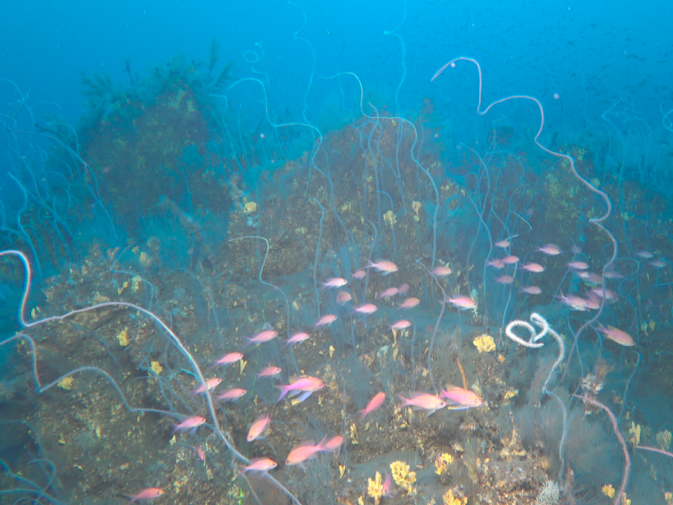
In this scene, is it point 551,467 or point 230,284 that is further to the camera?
point 230,284

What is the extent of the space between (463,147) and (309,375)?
1013cm

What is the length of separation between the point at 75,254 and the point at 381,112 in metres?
8.78

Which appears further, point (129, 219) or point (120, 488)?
point (129, 219)

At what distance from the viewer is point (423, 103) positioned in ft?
29.9

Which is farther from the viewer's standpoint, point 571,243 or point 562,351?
point 571,243

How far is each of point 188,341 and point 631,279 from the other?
29.4ft

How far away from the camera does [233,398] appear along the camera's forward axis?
12.0 ft

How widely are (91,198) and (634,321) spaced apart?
13170mm

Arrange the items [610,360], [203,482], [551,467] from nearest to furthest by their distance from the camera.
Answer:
[551,467] < [203,482] < [610,360]

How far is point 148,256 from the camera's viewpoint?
21.2 feet

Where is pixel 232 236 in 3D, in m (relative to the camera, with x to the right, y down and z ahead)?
(-2.37, -0.37, 6.78)

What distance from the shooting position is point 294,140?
9163 mm

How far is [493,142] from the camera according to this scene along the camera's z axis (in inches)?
362

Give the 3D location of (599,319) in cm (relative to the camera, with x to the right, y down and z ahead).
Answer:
(520, 134, 655)

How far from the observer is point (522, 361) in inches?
166

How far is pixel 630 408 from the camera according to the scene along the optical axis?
17.2 ft

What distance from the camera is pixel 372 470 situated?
3476mm

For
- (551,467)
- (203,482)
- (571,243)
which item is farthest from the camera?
(571,243)

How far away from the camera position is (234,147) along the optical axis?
852cm

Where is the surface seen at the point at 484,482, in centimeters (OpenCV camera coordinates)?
(128, 202, 279)

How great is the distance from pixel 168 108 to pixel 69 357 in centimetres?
695

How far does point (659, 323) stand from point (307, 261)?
22.5ft
